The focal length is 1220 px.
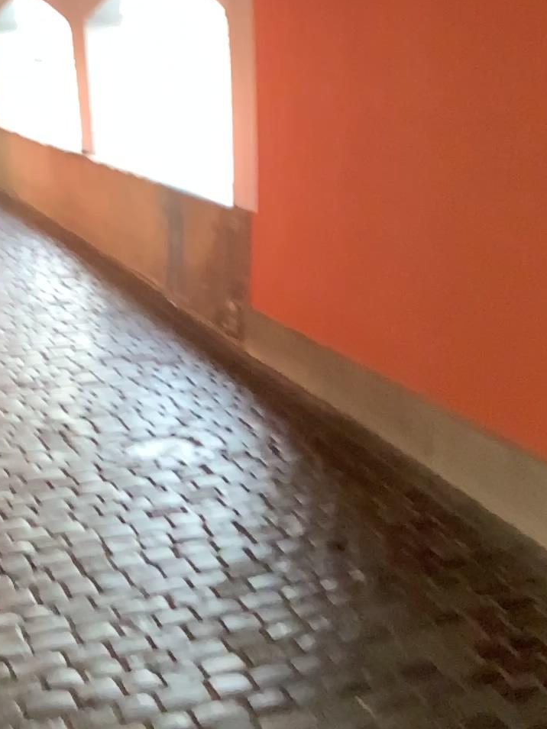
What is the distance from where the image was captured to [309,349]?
4.90 m

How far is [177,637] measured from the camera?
2946 millimetres

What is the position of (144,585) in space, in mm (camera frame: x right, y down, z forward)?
(-344, 585, 3218)

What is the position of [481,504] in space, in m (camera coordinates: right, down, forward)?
(0.64, 0.43, 3.69)

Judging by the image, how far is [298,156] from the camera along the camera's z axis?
4820mm

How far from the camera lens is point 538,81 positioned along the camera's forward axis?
10.7 feet

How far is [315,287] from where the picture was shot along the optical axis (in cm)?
482

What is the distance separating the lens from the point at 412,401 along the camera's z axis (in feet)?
13.6

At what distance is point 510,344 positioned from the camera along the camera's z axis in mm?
3536

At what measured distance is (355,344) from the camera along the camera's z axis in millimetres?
4538

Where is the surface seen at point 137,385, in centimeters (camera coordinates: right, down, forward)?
(-56, 8, 502)

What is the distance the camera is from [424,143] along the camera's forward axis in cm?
389
